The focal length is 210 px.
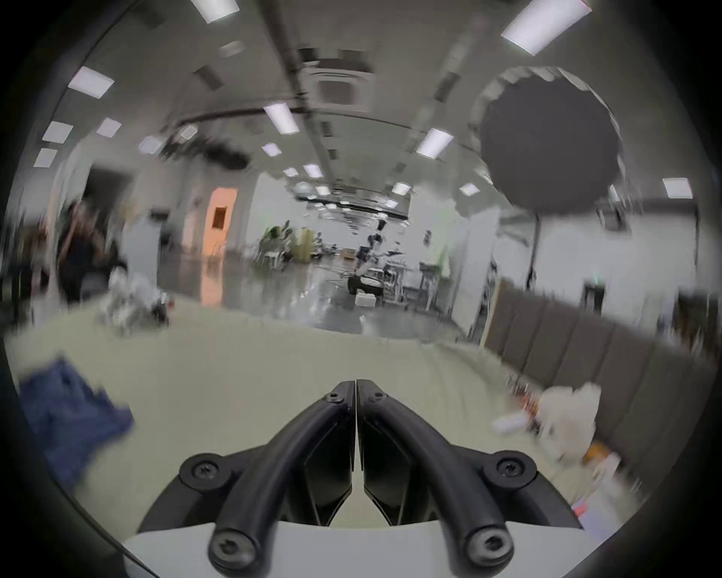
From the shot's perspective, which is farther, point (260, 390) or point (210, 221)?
point (210, 221)

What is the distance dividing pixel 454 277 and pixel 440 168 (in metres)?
4.010

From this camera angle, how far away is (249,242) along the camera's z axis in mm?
6104

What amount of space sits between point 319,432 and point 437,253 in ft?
13.184

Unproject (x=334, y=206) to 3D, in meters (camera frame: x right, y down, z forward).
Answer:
(-0.895, -2.756, 6.713)

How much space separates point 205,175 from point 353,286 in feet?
21.314

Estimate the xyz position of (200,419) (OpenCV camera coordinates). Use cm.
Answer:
(-33.5, 26.9, 30.7)

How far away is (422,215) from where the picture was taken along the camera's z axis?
225.46 inches

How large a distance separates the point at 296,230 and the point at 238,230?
1.964 metres

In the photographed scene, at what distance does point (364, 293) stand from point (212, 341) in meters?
2.977

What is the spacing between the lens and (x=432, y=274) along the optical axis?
372.1cm

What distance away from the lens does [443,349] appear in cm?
90.6

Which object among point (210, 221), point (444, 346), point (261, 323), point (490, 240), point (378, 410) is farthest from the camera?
point (210, 221)

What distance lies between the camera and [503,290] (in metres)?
0.901

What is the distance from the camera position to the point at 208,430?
11.33 inches

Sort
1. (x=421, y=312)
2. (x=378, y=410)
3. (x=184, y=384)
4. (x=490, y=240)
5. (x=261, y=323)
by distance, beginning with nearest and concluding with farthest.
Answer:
(x=378, y=410), (x=184, y=384), (x=261, y=323), (x=490, y=240), (x=421, y=312)

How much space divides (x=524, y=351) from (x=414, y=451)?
0.932 m

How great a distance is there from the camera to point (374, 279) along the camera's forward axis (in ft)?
13.589

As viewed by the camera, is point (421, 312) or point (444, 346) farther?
point (421, 312)

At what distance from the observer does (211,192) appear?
554.3 centimetres

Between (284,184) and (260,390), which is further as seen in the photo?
(284,184)

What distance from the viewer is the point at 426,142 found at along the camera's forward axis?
3609 millimetres

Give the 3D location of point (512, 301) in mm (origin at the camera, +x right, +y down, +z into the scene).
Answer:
(691, 53, 823)
